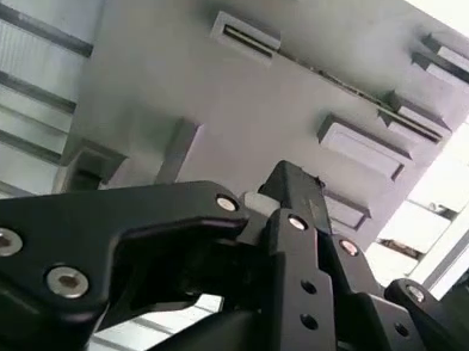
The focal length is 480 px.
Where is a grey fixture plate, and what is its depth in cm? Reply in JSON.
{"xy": [161, 74], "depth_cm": 28.0}
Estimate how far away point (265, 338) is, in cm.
8.1
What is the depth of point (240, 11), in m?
0.259
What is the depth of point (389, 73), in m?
0.274
